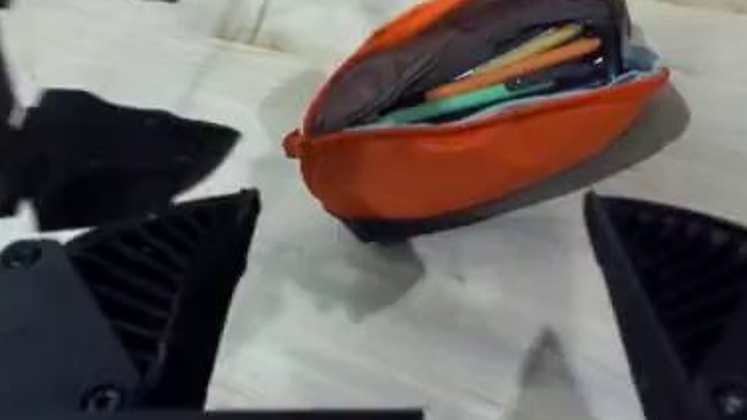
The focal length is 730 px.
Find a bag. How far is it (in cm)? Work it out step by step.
Pixel: (395, 175)
Opposite edges: (307, 184), (626, 17)
Size in pixels = √((626 − 307)² + (184 − 17)²) = 360 px
Actual size ≈ 21.7 cm
Depth = focal length × actual size / size in pixels = 730 × 21.7 / 360 = 44.0 cm
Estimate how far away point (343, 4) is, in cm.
56.7
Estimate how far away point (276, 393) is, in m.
0.48
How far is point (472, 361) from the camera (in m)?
0.44
